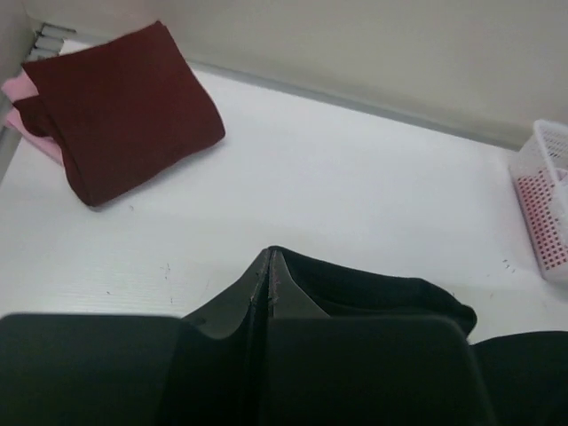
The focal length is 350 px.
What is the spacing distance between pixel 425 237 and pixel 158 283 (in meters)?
0.44

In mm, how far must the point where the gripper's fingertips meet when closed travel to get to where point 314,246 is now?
378

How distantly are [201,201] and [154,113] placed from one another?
0.456 feet

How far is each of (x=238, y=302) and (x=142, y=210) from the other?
1.374ft

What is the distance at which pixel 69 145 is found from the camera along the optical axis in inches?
16.67

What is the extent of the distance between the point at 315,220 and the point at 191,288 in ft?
0.70

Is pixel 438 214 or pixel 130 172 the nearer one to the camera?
pixel 130 172

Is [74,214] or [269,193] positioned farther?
[269,193]

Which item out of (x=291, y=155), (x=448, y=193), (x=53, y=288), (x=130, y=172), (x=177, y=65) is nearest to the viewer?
(x=53, y=288)

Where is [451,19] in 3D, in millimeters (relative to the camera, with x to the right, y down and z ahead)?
(272, -319, 561)

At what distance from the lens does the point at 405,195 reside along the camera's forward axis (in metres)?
0.63

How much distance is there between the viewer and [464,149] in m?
0.75

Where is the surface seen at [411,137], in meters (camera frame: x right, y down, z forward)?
(0.260, -0.162, 0.709)

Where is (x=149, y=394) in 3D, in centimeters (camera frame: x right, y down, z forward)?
(-1.1, 1.5, 2.9)

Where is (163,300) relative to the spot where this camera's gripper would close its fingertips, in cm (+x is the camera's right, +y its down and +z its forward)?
(-14.1, 8.6, 27.6)

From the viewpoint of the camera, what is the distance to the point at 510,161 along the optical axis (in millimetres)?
765

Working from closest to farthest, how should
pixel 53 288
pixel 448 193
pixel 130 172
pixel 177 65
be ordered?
pixel 53 288, pixel 130 172, pixel 177 65, pixel 448 193

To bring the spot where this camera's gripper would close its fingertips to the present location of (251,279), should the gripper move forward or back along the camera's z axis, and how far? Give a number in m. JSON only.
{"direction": "back", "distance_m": 0.042}

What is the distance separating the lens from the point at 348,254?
1.758 ft

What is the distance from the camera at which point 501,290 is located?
23.69 inches

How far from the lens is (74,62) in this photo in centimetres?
46.0

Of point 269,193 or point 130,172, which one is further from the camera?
point 269,193

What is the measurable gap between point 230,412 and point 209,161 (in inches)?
19.60

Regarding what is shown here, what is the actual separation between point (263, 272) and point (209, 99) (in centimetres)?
47.1

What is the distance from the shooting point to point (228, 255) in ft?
1.56

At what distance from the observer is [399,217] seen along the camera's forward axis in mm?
602

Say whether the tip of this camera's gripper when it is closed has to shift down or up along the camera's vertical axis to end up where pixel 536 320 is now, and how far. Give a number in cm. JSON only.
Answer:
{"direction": "down", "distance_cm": 16.4}
